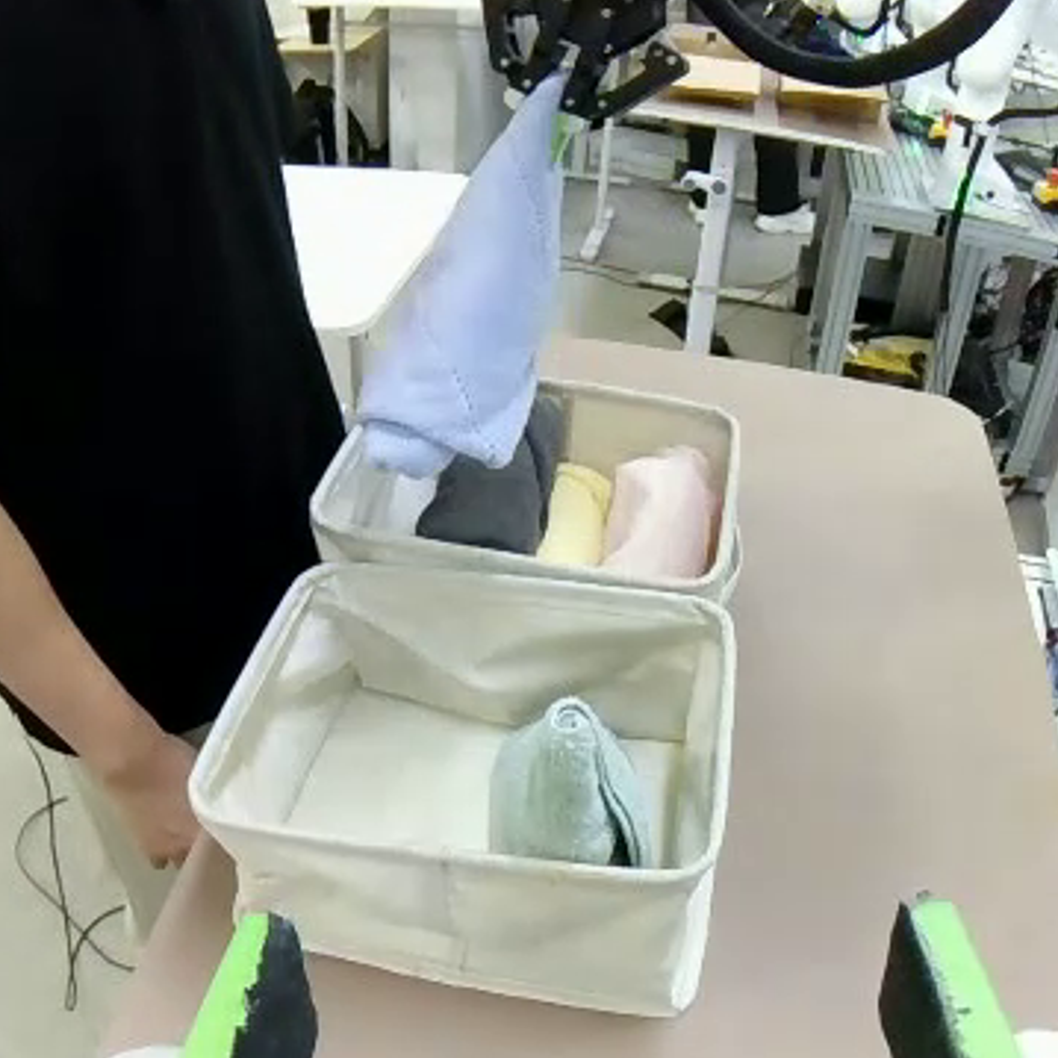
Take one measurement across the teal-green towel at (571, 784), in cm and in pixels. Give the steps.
Physical size ≈ 8.5 cm
Edges: (571, 696), (571, 862)
Apparent size = 862 - 696 = 166 px
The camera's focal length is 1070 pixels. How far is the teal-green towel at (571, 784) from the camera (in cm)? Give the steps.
Depth = focal length * physical size / apparent size = 1070 * 8.5 / 166 = 54.8 cm
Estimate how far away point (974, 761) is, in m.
0.749
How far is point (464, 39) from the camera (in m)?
3.352
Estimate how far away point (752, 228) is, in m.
3.668
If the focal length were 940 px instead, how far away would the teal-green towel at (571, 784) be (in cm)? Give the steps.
Depth = focal length * physical size / apparent size = 940 * 8.5 / 166 = 48.1 cm
